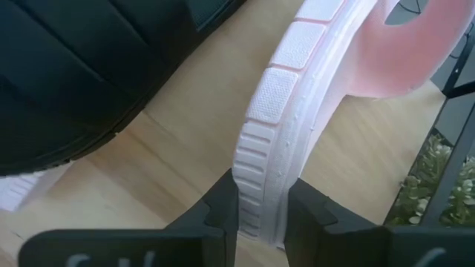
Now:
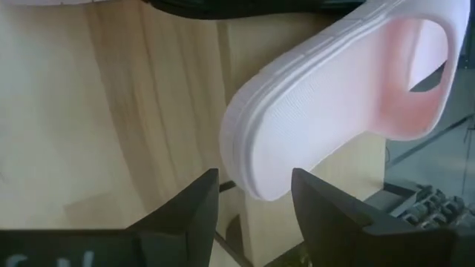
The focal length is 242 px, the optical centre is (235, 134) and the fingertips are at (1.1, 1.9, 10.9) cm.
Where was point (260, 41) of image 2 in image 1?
[189, 106]
